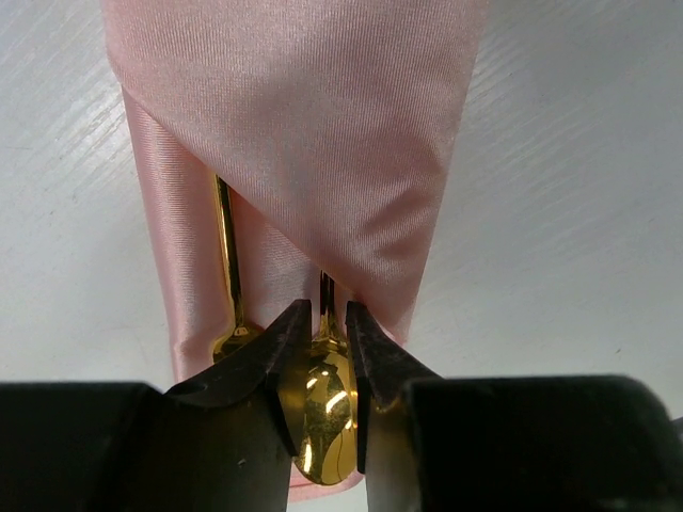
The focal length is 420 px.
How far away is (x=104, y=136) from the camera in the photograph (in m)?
0.121

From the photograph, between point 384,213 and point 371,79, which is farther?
point 384,213

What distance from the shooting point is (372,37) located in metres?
0.100

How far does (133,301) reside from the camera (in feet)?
0.514

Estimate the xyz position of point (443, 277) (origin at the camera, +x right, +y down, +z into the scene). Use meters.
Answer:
(0.038, 0.006, 0.159)

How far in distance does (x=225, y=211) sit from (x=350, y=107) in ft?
0.166

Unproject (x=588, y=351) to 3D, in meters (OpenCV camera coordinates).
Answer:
(0.111, 0.041, 0.188)

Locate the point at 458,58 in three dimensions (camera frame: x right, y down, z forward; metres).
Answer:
(0.030, -0.053, 0.108)

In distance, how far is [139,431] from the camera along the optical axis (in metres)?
0.032

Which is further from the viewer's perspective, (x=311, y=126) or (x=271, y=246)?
(x=271, y=246)

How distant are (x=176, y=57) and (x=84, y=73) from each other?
0.031 m

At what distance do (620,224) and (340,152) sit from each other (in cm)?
10.7

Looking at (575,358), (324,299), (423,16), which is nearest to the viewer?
(423,16)

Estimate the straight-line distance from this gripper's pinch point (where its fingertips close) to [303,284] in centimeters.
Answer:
1.2

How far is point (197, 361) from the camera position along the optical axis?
15.9 centimetres

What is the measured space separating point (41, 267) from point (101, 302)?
23mm

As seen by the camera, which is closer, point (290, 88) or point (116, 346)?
point (290, 88)

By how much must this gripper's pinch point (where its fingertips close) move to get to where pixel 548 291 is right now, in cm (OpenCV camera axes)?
(8.7, -0.4, 1.6)

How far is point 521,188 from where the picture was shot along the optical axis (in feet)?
0.454

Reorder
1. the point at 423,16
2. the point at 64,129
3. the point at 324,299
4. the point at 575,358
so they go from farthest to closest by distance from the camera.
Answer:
the point at 575,358 → the point at 324,299 → the point at 64,129 → the point at 423,16

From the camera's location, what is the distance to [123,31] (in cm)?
9.6

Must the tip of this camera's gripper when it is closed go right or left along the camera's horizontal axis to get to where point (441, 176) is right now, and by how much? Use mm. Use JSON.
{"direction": "right", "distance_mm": 36}

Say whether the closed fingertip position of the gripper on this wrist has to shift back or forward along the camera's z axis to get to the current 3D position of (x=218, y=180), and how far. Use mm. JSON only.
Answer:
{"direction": "back", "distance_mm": 26}

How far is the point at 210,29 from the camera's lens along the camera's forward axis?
96mm

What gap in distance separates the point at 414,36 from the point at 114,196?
0.101m

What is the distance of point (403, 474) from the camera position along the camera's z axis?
0.105 feet

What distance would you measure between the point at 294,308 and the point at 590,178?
10.7cm
